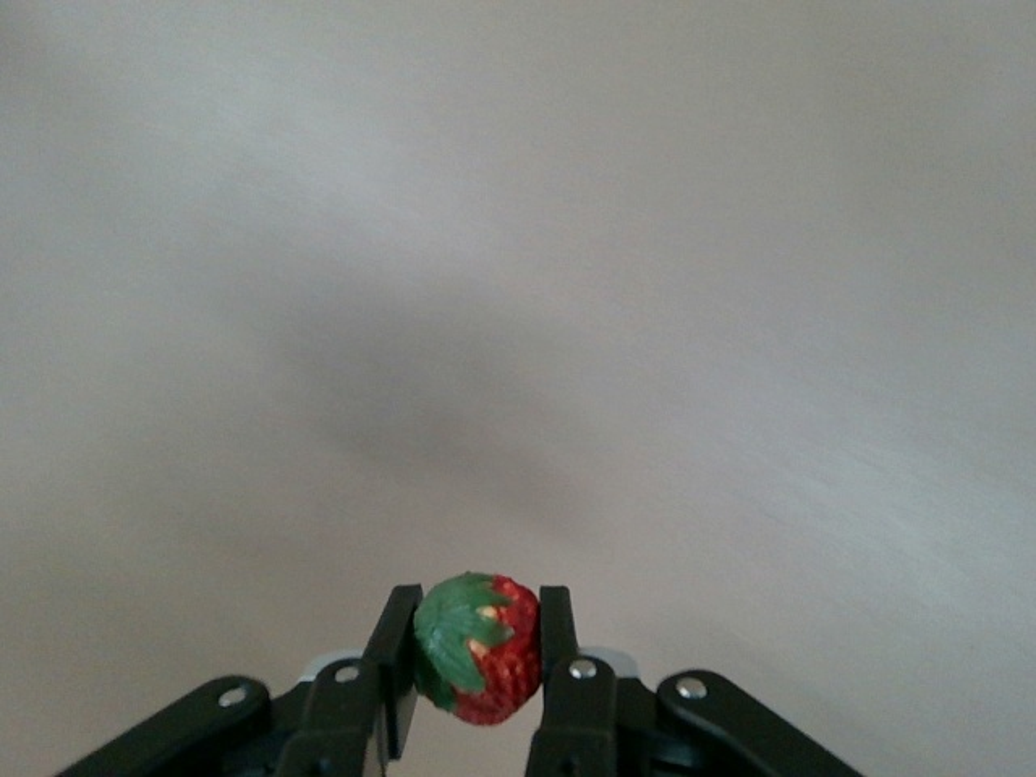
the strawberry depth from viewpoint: 4.9 inches
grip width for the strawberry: 1.0 inches
